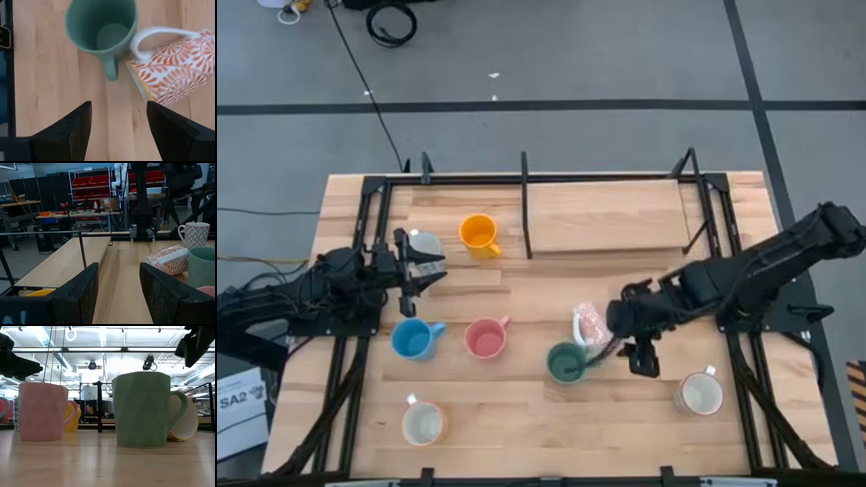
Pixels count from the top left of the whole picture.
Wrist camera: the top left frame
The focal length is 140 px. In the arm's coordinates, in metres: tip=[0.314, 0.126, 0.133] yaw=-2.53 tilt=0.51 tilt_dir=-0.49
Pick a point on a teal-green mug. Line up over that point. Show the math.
Teal-green mug: pixel (101, 27)
Where the gripper would land: (134, 98)
Error right in the picture ≈ -0.053 m
Error up in the picture ≈ 0.124 m
Picture right, in the arm's axes = (cos(yaw), sin(yaw)) = (cos(-2.53), sin(-2.53)) = (-0.819, -0.574)
Picture up, in the arm's axes = (-sin(yaw), cos(yaw)) = (0.574, -0.819)
Move = error right × picture right + error up × picture up = -0.053 × (-0.819, -0.574) + 0.124 × (0.574, -0.819) = (0.115, -0.071) m
New position = tip + move = (0.314, 0.126) + (0.115, -0.071) = (0.429, 0.055) m
Length of the move = √(0.115² + (-0.071)²) = 0.135 m
Lined up to begin with (within 0.02 m)? 0.135 ≥ 0.02, so no
